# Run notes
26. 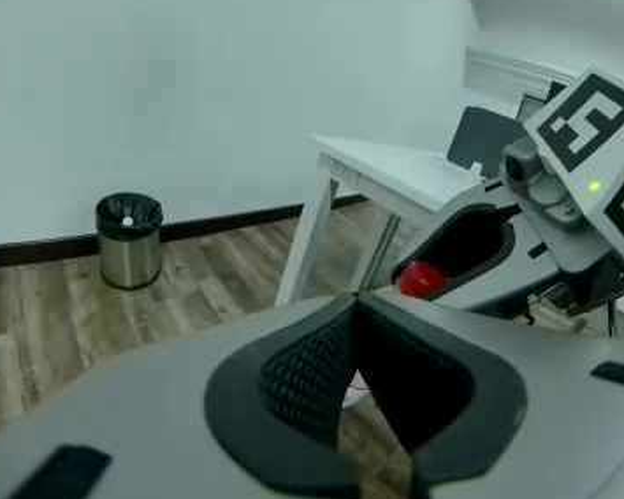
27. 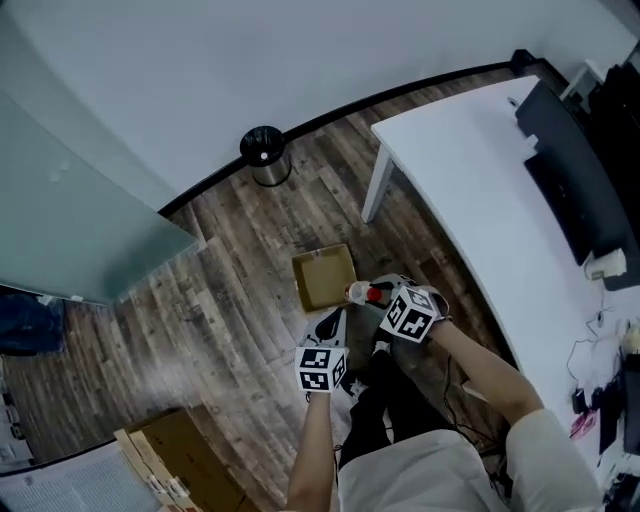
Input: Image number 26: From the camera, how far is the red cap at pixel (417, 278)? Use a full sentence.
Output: From the lens, the red cap at pixel (417, 278) is about 18 cm away.
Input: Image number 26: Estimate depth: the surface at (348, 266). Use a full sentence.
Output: The camera is separated from the surface at (348, 266) by 157 cm.
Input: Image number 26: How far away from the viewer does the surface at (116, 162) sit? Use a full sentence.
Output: Seen from the camera, the surface at (116, 162) lies at a depth of 88 cm.
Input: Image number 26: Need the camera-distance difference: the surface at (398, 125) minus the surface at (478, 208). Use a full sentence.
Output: Compared with the surface at (478, 208), the surface at (398, 125) is farther from the lens by 192 cm.
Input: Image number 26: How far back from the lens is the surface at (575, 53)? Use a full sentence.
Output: Relative to the camera, the surface at (575, 53) sits at a depth of 168 cm.
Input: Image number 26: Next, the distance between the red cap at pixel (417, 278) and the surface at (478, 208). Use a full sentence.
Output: The real-world distance between the red cap at pixel (417, 278) and the surface at (478, 208) is approximately 7 cm.
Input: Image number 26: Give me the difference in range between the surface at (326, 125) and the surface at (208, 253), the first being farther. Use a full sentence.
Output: The extra depth of the surface at (326, 125) over the surface at (208, 253) is 21 cm.
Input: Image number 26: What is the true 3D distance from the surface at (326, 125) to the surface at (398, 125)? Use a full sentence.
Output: distance from the surface at (326, 125) to the surface at (398, 125) is roughly 95 cm
